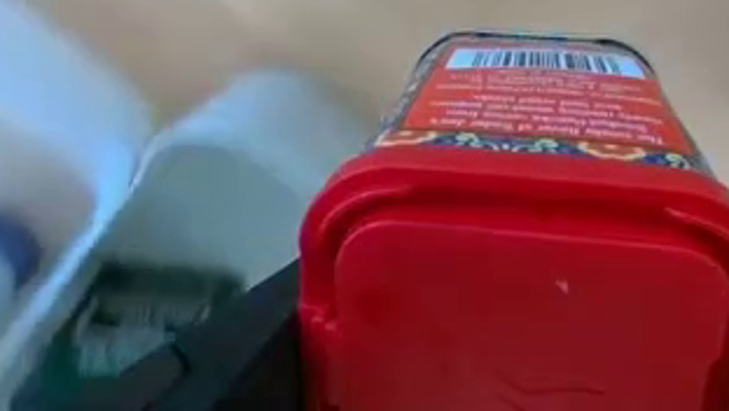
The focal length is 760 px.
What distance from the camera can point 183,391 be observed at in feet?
0.221

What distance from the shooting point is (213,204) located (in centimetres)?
30.6

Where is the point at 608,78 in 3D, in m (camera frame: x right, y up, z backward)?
(0.035, 0.018, -0.105)

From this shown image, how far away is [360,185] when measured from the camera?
7.6cm

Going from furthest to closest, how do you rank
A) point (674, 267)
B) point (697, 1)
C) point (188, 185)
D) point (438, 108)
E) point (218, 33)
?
point (188, 185) → point (218, 33) → point (697, 1) → point (438, 108) → point (674, 267)

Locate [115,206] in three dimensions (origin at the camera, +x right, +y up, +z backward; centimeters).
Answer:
(-7.9, 0.0, -25.0)

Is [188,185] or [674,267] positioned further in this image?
[188,185]

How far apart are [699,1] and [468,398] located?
0.218m

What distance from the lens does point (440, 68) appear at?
110mm

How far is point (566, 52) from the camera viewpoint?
0.385 ft

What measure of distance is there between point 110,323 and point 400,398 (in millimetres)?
232

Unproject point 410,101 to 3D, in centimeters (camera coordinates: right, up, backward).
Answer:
(0.6, 1.3, -9.7)

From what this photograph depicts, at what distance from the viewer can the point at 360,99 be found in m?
0.278

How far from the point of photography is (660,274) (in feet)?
0.231

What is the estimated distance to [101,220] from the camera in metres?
0.246

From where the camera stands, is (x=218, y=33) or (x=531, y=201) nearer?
(x=531, y=201)

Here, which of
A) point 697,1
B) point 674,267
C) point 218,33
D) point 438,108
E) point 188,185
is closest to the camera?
point 674,267

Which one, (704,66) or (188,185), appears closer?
(704,66)

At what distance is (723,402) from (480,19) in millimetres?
203

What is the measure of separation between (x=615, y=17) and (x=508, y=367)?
0.684 ft

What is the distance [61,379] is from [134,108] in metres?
0.100

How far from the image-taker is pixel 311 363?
0.083 meters
